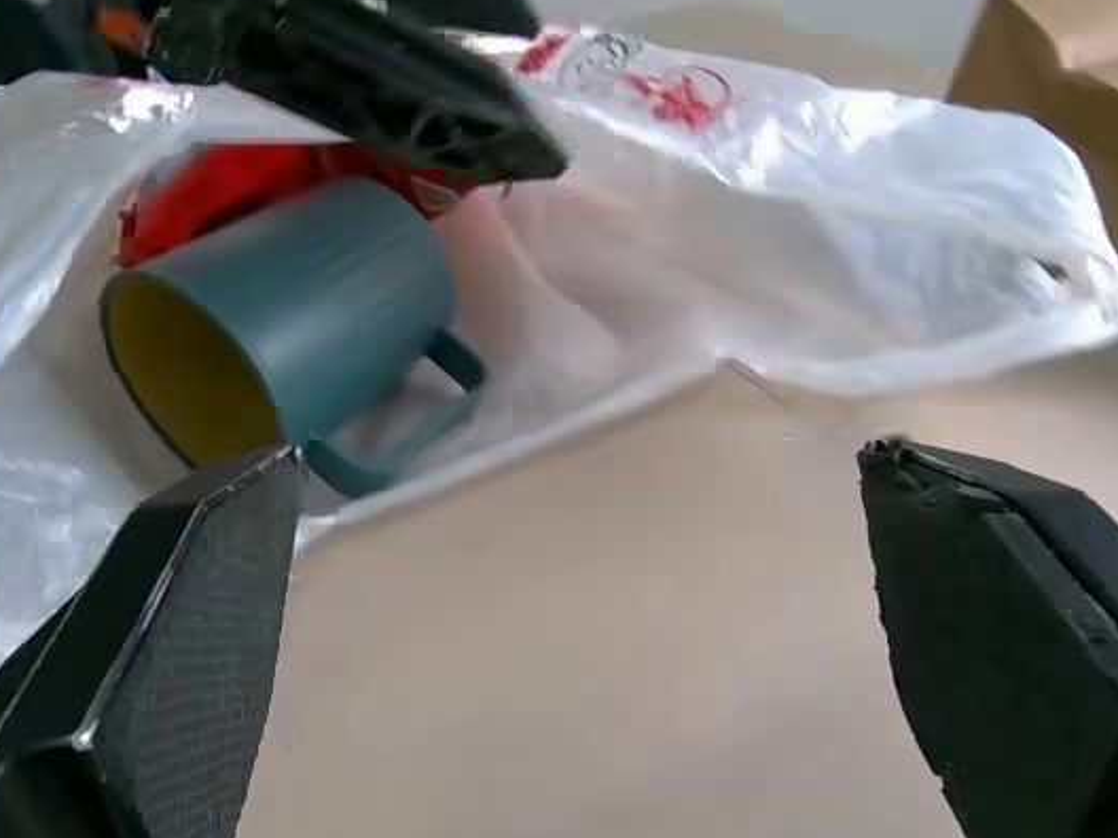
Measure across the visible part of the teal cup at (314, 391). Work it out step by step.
Actual span ≈ 9.4 cm
Opposite edges: (238, 220), (360, 493)
Span in pixels = √((360 - 238)² + (493 - 220)²) = 299 px
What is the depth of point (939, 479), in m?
0.082
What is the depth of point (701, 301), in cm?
32.9
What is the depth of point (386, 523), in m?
0.265
